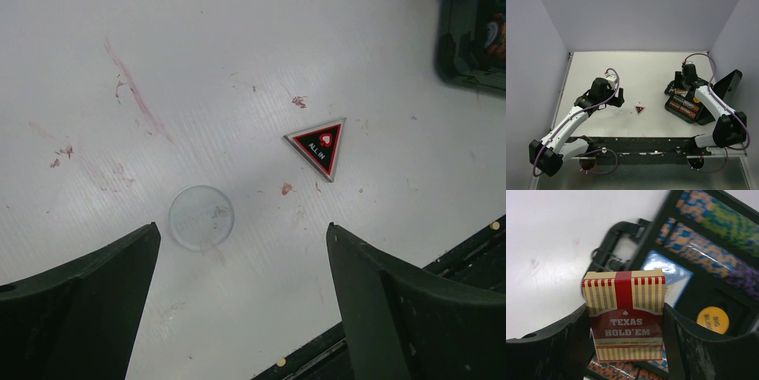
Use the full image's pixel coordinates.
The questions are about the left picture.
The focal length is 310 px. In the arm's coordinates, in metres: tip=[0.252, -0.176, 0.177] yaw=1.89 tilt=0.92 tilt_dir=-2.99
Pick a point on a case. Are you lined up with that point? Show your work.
Case: at (474, 39)
Spot straight below the gripper: (213, 218)
Gap right in the image ≈ 0.252 m
Gap up in the image ≈ 0.176 m
Image right, in the arm's axes = (cos(yaw), sin(yaw)) = (cos(1.89), sin(1.89)) = (-0.314, 0.949)
Image up, in the arm's axes = (-sin(yaw), cos(yaw)) = (-0.949, -0.314)
Move = gap right × image right + gap up × image up = 0.252 × (-0.314, 0.949) + 0.176 × (-0.949, -0.314) = (-0.246, 0.184) m
Target = tip + move = (0.252, -0.176) + (-0.246, 0.184) = (0.006, 0.008) m
Length of the move = √((-0.246)² + 0.184²) = 0.307 m
Lined up (within 0.02 m)? 0.307 ≥ 0.02, so no
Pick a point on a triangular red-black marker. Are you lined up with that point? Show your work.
Triangular red-black marker: at (320, 145)
Spot straight below the gripper: (213, 218)
Gap right in the image ≈ 0.109 m
Gap up in the image ≈ 0.074 m
Image right, in the arm's axes = (cos(yaw), sin(yaw)) = (cos(1.89), sin(1.89)) = (-0.314, 0.949)
Image up, in the arm's axes = (-sin(yaw), cos(yaw)) = (-0.949, -0.314)
Move = gap right × image right + gap up × image up = 0.109 × (-0.314, 0.949) + 0.074 × (-0.949, -0.314) = (-0.104, 0.080) m
Target = tip + move = (0.252, -0.176) + (-0.104, 0.080) = (0.148, -0.096) m
Length of the move = √((-0.104)² + 0.080²) = 0.131 m
Lined up (within 0.02 m)? 0.131 ≥ 0.02, so no
